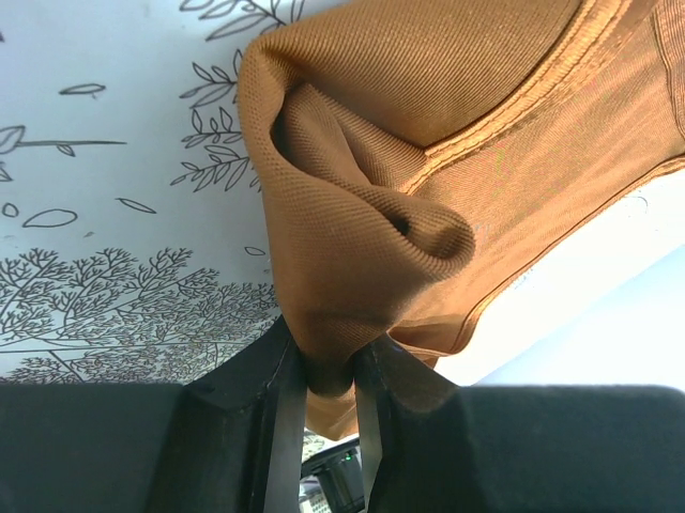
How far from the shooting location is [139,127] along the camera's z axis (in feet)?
0.235

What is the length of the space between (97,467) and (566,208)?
0.219 m

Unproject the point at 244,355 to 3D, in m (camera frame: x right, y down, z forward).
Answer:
(-0.020, 0.021, 0.095)

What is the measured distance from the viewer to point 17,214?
74mm

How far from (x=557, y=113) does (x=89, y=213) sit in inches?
5.17

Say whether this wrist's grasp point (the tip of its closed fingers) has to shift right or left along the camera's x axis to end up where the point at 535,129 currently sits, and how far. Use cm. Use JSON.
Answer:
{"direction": "right", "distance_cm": 6.4}

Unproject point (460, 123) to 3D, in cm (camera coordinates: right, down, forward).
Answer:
(3.3, -3.6, 10.9)

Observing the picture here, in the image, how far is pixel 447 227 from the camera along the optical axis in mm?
81

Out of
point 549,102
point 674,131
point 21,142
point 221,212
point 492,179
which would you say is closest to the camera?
point 21,142

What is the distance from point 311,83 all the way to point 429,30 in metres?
0.024

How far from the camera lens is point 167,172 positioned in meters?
0.082

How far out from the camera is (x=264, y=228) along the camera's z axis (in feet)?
0.360

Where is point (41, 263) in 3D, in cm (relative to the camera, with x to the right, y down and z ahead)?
(-6.0, 0.1, 8.5)

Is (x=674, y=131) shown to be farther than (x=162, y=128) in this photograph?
Yes

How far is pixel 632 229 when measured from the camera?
31.6 cm

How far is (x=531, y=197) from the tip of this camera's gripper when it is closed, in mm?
97

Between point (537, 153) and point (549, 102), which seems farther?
point (537, 153)

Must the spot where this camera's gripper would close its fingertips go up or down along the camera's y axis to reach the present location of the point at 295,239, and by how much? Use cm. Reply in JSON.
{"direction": "up", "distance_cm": 2.2}

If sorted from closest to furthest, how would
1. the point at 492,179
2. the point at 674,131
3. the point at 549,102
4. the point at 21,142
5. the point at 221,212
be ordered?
the point at 21,142, the point at 221,212, the point at 549,102, the point at 492,179, the point at 674,131

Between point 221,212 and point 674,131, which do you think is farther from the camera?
point 674,131

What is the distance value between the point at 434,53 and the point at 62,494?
0.287 feet

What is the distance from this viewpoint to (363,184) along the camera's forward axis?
0.086 meters

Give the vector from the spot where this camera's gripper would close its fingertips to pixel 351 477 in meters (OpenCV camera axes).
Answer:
(0.025, 0.274, 0.412)

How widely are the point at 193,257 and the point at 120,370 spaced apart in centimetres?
5.6

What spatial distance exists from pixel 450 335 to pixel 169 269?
19.7cm

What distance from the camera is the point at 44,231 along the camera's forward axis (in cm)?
7.9

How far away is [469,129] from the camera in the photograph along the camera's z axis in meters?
0.112
